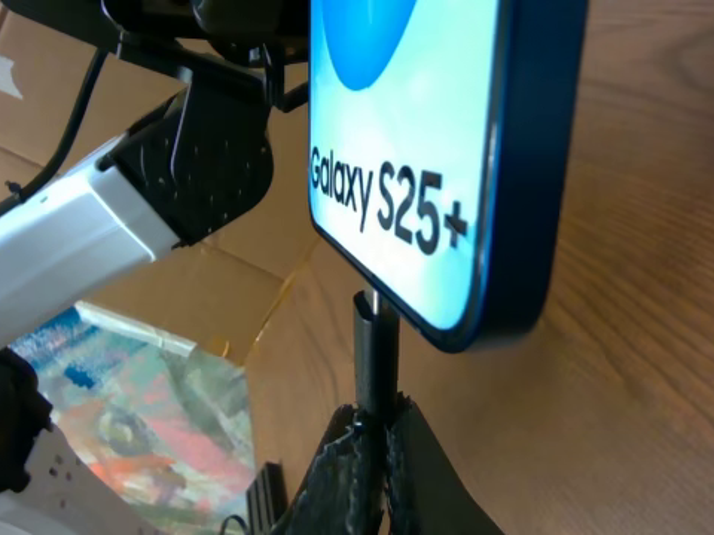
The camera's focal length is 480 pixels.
The distance from the camera to the spot at pixel x=439, y=370 is 48.5 cm.
distance from the spot at pixel x=439, y=370 to the spot at pixel x=565, y=462 is roughly 16.9 cm
Looking at the spot at pixel x=568, y=320 and the spot at pixel x=632, y=480, what sits nearer the lens is the spot at pixel x=632, y=480.
As for the spot at pixel x=368, y=76 and the spot at pixel x=427, y=361, the farther away is the spot at pixel x=427, y=361.
